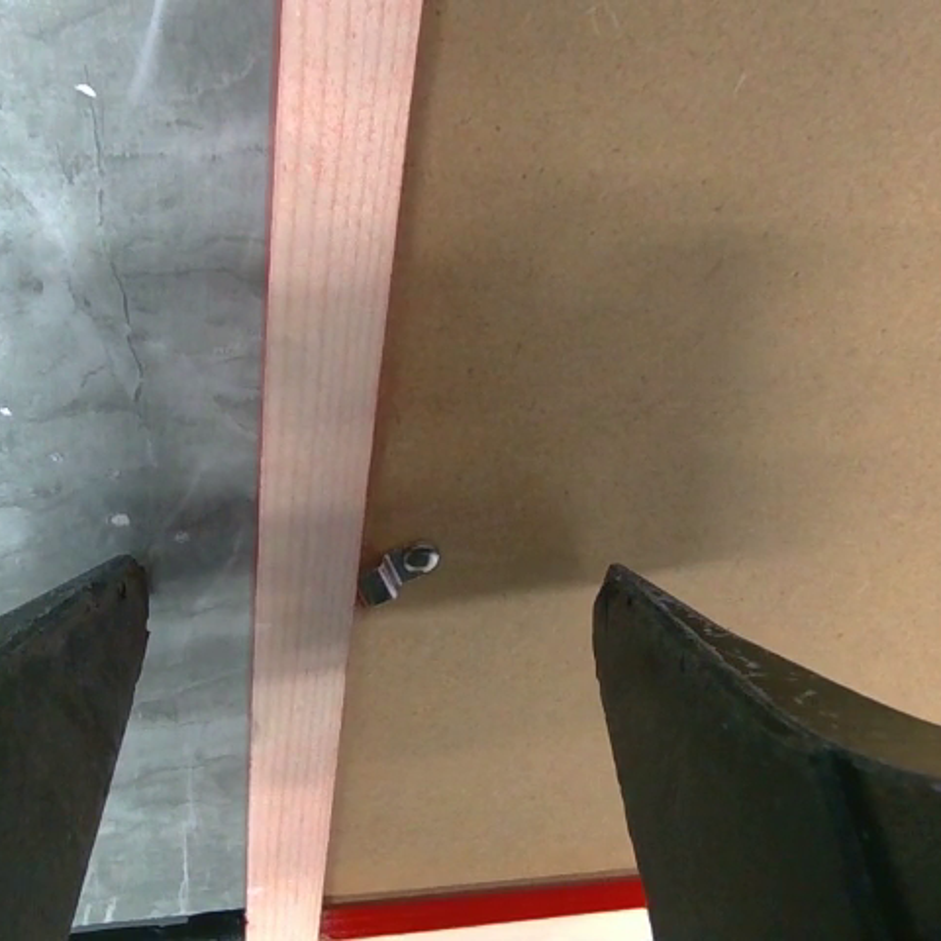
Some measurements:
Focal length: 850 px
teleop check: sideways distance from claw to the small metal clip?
7mm right
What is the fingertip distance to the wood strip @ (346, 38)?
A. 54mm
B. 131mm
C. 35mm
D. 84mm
D
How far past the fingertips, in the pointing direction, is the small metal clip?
5mm
